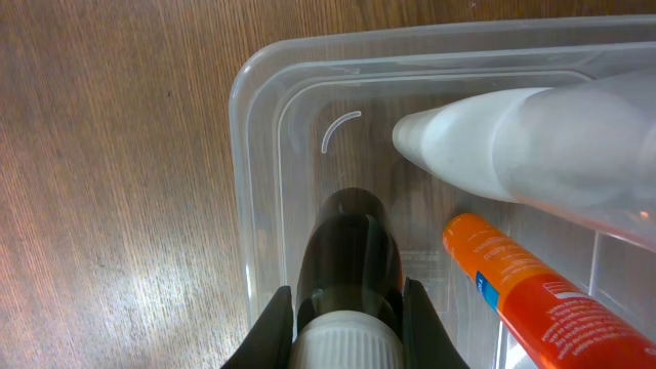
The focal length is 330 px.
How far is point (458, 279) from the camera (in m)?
0.20
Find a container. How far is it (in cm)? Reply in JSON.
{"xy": [326, 88], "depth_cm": 18.9}
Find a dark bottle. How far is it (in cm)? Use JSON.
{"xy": [352, 276], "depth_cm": 8.2}
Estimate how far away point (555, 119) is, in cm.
6.9
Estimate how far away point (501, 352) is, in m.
0.21
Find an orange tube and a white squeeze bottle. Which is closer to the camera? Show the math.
Orange tube: at (570, 333), depth ~ 9.4 cm
White squeeze bottle: at (545, 148), depth ~ 7.0 cm
Comparison: 7.0 < 9.4
Answer: white squeeze bottle
